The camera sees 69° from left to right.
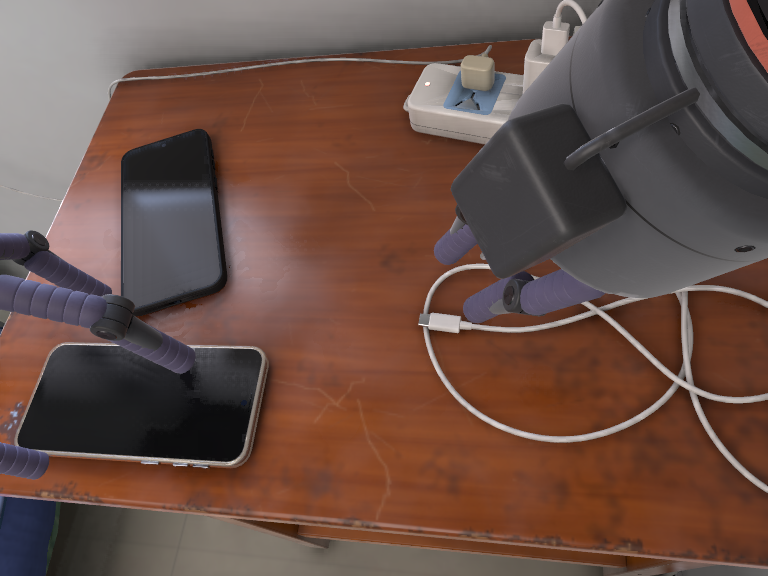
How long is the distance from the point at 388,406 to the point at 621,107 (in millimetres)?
238

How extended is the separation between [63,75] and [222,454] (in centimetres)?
46.1

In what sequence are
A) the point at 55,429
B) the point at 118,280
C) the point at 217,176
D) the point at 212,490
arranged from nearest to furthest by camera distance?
the point at 212,490, the point at 55,429, the point at 118,280, the point at 217,176

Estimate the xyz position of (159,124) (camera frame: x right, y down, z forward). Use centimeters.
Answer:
(-19.8, -14.4, 49.0)

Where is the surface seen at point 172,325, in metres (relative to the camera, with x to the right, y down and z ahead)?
(-0.146, 0.026, 0.384)

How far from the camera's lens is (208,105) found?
1.612 ft

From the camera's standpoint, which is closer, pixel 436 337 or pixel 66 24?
pixel 436 337

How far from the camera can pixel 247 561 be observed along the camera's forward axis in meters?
1.007

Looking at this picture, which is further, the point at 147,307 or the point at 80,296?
the point at 147,307

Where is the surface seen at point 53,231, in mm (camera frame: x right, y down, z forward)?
(-266, -46, 448)

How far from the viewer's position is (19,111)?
2.038 feet

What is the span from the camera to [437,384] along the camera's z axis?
331 mm

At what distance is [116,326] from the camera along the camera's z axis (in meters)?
0.229

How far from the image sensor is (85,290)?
32.3 centimetres

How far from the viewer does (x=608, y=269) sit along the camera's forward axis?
15.8 centimetres

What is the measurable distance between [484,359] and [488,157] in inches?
8.36

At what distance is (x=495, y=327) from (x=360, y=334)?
85 mm

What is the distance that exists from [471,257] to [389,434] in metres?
0.128

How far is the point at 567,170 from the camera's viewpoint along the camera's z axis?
129mm

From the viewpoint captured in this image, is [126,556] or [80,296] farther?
[126,556]

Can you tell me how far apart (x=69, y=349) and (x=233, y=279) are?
0.118 metres

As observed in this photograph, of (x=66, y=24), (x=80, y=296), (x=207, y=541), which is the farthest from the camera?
(x=207, y=541)

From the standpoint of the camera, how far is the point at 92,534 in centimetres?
107.9
